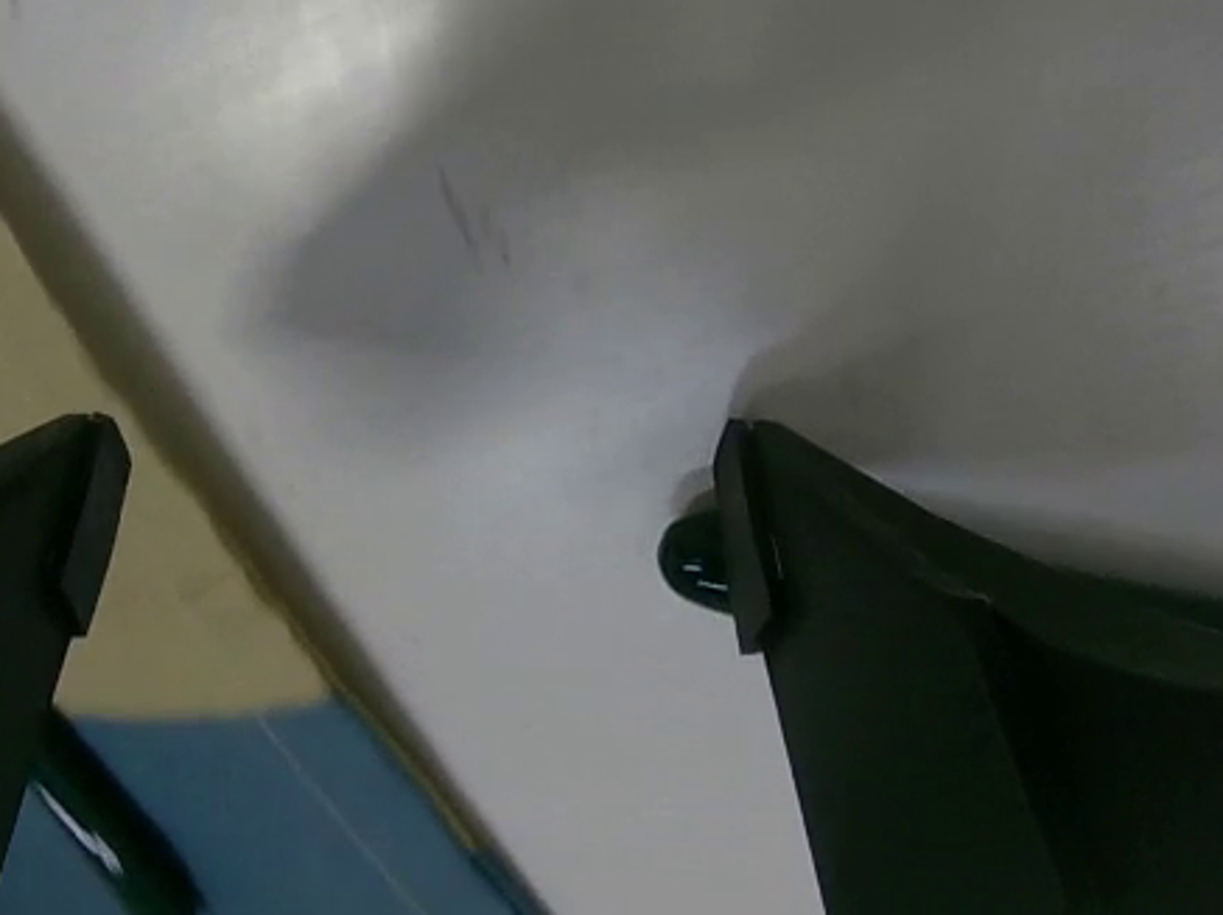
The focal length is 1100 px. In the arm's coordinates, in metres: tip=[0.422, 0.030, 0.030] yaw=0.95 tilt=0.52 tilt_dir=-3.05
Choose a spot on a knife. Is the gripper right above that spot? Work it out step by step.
Knife: at (82, 793)
Where the gripper would land: (454, 389)
Error right in the image ≈ -0.086 m
Error up in the image ≈ -0.122 m
Image right, in the arm's axes = (cos(yaw), sin(yaw)) = (cos(0.95), sin(0.95)) = (0.582, 0.813)
Image up, in the arm's axes = (-sin(yaw), cos(yaw)) = (-0.813, 0.582)
Move = error right × image right + error up × image up = -0.086 × (0.582, 0.813) + (-0.122) × (-0.813, 0.582) = (0.049, -0.141) m
New position = tip + move = (0.422, 0.030) + (0.049, -0.141) = (0.471, -0.111) m
Distance to move = √(0.049² + (-0.141)²) = 0.149 m
Lined up (within 0.02 m)? 0.149 ≥ 0.02, so no
